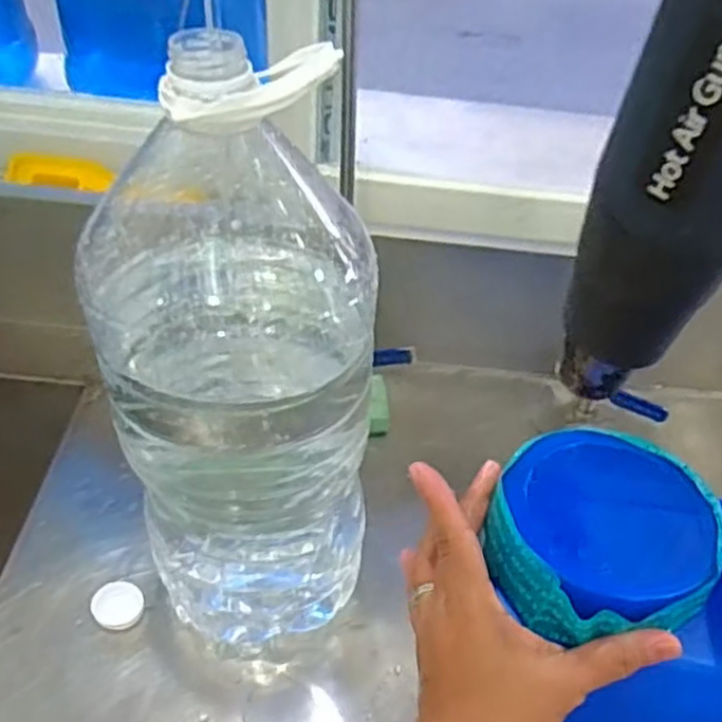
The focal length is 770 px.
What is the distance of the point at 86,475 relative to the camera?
718 millimetres

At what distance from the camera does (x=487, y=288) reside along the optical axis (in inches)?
33.01

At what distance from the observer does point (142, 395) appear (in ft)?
1.490

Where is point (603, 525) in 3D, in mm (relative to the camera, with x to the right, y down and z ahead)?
(126, 88, 388)

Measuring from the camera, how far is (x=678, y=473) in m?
0.414

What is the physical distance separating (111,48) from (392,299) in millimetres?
444

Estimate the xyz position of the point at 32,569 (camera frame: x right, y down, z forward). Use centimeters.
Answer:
(-27.9, 18.0, 63.6)

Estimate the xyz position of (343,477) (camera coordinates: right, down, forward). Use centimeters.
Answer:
(-1.3, 9.1, 56.6)

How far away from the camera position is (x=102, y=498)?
2.296 feet

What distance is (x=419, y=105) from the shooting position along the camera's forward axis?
1131 millimetres

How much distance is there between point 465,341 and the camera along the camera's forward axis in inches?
33.63

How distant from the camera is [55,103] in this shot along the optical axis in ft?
3.031

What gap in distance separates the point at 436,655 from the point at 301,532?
22.6 centimetres

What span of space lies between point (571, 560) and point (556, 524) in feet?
0.073

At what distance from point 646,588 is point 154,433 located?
29.7 centimetres

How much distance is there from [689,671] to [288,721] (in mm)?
314

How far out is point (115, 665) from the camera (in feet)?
1.862

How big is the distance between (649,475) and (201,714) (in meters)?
0.369
